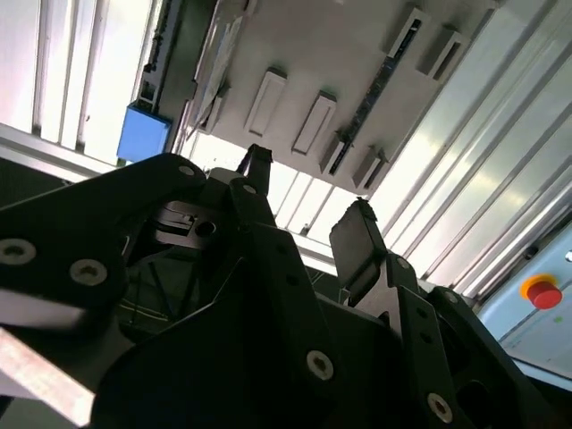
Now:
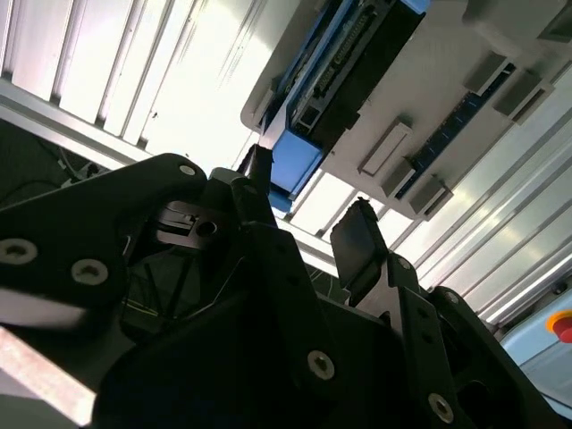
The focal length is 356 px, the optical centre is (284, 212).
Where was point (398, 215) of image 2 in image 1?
[345, 193]
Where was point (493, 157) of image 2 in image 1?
[432, 121]
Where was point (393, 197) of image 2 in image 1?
[328, 173]
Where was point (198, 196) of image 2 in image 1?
on the gripper
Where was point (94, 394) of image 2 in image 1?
on the gripper
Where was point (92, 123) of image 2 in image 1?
[29, 133]
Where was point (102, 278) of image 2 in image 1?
on the gripper
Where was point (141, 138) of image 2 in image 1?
[79, 142]
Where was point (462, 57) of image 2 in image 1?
[373, 20]
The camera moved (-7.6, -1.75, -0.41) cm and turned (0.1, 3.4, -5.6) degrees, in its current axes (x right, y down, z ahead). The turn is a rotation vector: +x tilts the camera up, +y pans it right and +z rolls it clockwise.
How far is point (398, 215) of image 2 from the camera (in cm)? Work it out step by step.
Same point in image 1: (345, 193)
Lens distortion: small
Corrected for the turn = (345, 193) rotated by (-0.1, -3.4, 5.6) degrees = (325, 199)
Shift in x = 325 - 398 = -73 px
Pixels from centre = 325 - 284 = 41 px
Depth = (focal length × move right - pixels from centre × move ahead) / shift = (356 × (-7.6) - 41 × (-0.41)) / (-73) = (-2705.6 - (-16.81)) / (-73) = -2688.79 / (-73) = 36.8 cm
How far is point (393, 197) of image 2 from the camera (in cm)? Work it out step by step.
Same point in image 1: (328, 173)
Lens distortion: small
Corrected for the turn = (328, 173) rotated by (-0.1, -3.4, 5.6) degrees = (310, 177)
Shift in x = 310 - 393 = -83 px
Pixels from centre = 310 - 284 = 26 px
Depth = (focal length × move right - pixels from centre × move ahead) / shift = (356 × (-7.6) - 26 × (-0.41)) / (-83) = (-2705.6 - (-10.66)) / (-83) = -2694.94 / (-83) = 32.5 cm
